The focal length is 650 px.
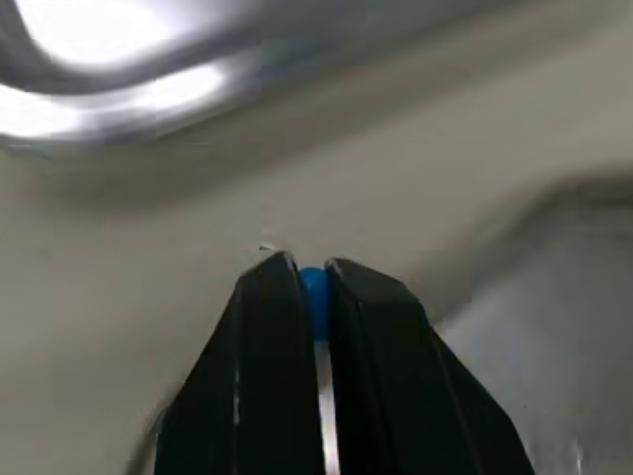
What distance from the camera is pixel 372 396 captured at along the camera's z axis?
67 mm

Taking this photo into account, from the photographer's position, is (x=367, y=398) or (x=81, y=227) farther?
(x=81, y=227)

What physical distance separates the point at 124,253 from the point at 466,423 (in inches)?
4.03

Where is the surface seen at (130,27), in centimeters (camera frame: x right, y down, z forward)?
(-5.0, -5.6, 16.5)

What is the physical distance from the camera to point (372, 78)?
168mm

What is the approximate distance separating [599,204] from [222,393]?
130 millimetres

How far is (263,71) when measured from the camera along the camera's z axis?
6.13 inches

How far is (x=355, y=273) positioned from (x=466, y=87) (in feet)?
0.333

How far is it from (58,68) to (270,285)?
0.106 meters

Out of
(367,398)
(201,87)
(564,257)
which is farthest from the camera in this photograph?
(564,257)

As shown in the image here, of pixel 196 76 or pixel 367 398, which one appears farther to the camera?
pixel 196 76

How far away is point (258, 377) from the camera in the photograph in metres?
0.066

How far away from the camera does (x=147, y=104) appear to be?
139mm

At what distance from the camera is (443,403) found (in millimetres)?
67

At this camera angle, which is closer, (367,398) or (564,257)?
(367,398)

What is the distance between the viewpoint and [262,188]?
0.515ft

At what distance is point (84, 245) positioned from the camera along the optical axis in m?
0.146

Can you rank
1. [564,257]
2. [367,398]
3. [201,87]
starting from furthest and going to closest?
[564,257]
[201,87]
[367,398]

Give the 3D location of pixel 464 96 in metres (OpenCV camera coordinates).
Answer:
(0.039, -0.038, 0.174)

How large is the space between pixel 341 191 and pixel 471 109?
4.4cm

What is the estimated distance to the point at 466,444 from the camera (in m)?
0.063

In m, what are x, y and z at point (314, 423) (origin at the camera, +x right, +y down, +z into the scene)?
(0.000, 0.018, 0.062)

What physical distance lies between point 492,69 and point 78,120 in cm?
11.1
